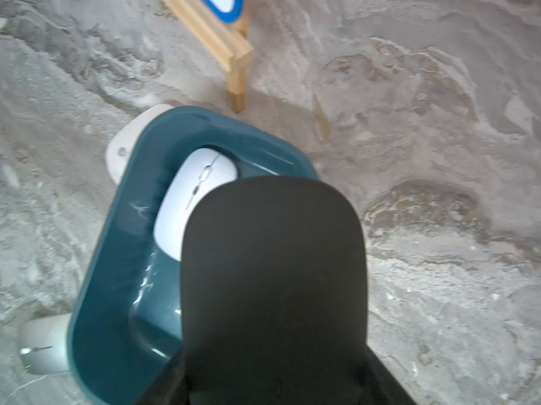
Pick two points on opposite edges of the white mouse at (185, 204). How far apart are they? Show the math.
Real size ≈ 10.6 cm
Opposite edges: (158, 245), (220, 154)
Size in pixels = sqrt((220 - 158)^2 + (245 - 154)^2) = 110 px
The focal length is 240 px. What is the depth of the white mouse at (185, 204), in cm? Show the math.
Distance from the camera = focal length * real size / size in pixels = 240 * 10.6 / 110 = 23.1 cm
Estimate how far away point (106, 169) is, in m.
0.27
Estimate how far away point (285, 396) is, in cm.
7.2
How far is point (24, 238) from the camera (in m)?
0.28
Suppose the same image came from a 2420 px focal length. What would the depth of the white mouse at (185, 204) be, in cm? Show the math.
Distance from the camera = focal length * real size / size in pixels = 2420 * 10.6 / 110 = 233.2 cm
